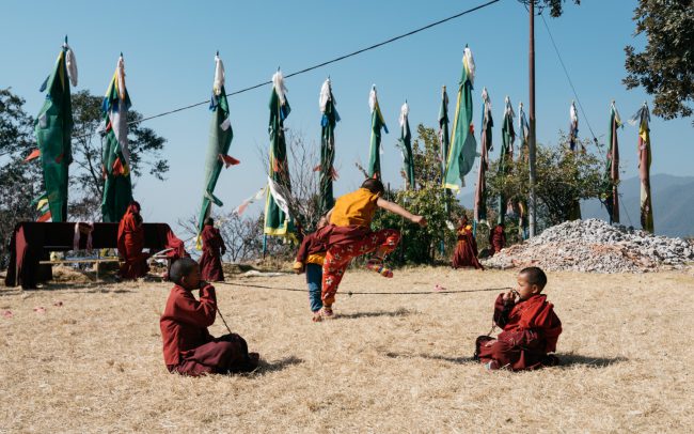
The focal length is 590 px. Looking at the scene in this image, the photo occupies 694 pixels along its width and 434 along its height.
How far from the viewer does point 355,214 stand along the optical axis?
620cm

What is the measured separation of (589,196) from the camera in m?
21.7

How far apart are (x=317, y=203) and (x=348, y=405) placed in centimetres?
1356

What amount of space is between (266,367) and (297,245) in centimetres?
1188

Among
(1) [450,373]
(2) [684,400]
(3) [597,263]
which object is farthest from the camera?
(3) [597,263]

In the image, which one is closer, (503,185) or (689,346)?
(689,346)

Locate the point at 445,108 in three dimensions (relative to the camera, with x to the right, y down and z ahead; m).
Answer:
(3.45, -3.79, 20.67)

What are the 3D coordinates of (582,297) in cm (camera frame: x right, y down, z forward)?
(378, 129, 949)

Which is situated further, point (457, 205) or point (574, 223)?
point (457, 205)

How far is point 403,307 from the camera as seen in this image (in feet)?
28.2

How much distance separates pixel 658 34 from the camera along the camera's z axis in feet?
46.9

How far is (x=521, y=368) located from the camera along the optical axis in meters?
4.92

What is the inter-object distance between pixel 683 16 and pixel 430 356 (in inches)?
466

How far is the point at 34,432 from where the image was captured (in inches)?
142

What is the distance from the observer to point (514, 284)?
1182 cm

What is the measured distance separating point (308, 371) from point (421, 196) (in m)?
11.6

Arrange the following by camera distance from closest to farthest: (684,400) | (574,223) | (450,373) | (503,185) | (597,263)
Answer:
(684,400)
(450,373)
(597,263)
(574,223)
(503,185)

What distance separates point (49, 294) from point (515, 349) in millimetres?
8491

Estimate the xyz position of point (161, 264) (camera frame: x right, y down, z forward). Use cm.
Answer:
(-471, 121, 1503)

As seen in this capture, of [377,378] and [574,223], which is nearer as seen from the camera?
[377,378]

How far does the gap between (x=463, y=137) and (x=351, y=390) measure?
1422 centimetres

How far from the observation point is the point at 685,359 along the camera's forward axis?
17.3ft

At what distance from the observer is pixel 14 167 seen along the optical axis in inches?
821
